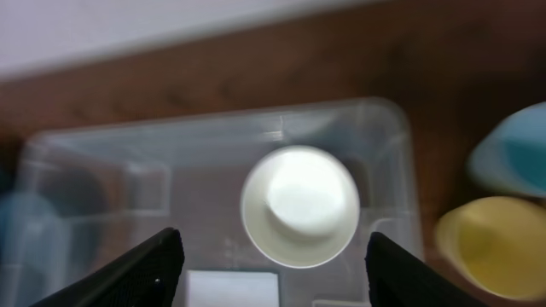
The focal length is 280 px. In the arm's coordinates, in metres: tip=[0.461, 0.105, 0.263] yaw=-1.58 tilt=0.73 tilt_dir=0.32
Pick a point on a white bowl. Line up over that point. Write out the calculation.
White bowl: pixel (300, 204)
Spot straight below the gripper: (328, 234)
Error right in the picture ~ -0.030 m
Error up in the picture ~ 0.034 m
Picture right, in the arm's axes = (cos(yaw), sin(yaw)) = (cos(-1.58), sin(-1.58)) = (-0.009, -1.000)
Picture up, in the arm's axes = (-sin(yaw), cos(yaw)) = (1.000, -0.009)
Move = error right * picture right + error up * picture up = -0.030 * (-0.009, -1.000) + 0.034 * (1.000, -0.009) = (0.034, 0.030) m
Target = tip + move = (0.461, 0.105) + (0.034, 0.030) = (0.495, 0.135) m
Distance to move = sqrt(0.034**2 + 0.030**2) = 0.045 m
Lined up before the move (within 0.02 m)? 0.045 >= 0.02, so no
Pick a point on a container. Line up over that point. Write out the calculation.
Container: pixel (131, 179)
Spot straight below the gripper: (328, 234)
Error right in the picture ~ -0.310 m
Error up in the picture ~ 0.079 m
Picture right, in the arm's axes = (cos(yaw), sin(yaw)) = (cos(-1.58), sin(-1.58)) = (-0.009, -1.000)
Picture up, in the arm's axes = (-sin(yaw), cos(yaw)) = (1.000, -0.009)
Move = error right * picture right + error up * picture up = -0.310 * (-0.009, -1.000) + 0.079 * (1.000, -0.009) = (0.082, 0.309) m
Target = tip + move = (0.461, 0.105) + (0.082, 0.309) = (0.543, 0.414) m
Distance to move = sqrt(0.082**2 + 0.309**2) = 0.320 m
Lined up before the move (within 0.02 m)? 0.320 >= 0.02, so no
